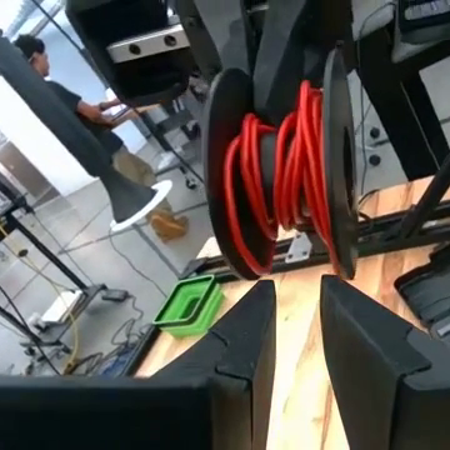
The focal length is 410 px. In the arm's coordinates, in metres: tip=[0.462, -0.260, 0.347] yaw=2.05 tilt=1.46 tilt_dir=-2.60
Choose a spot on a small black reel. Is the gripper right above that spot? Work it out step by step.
Small black reel: at (279, 175)
Spot straight below the gripper: below the picture
Gap right in the picture ≈ 0.008 m
Gap up in the picture ≈ 0.023 m
Picture right, in the arm's axes = (cos(yaw), sin(yaw)) = (cos(2.05), sin(2.05)) = (-0.461, 0.887)
Picture up, in the arm's axes = (-sin(yaw), cos(yaw)) = (-0.887, -0.461)
Move = gap right × picture right + gap up × picture up = 0.008 × (-0.461, 0.887) + 0.023 × (-0.887, -0.461) = (-0.024, -0.004) m
New position = tip + move = (0.462, -0.260) + (-0.024, -0.004) = (0.438, -0.264) m
Length of the move = √((-0.024)² + (-0.004)²) = 0.024 m
Lined up (within 0.02 m)? 0.024 ≥ 0.02, so no
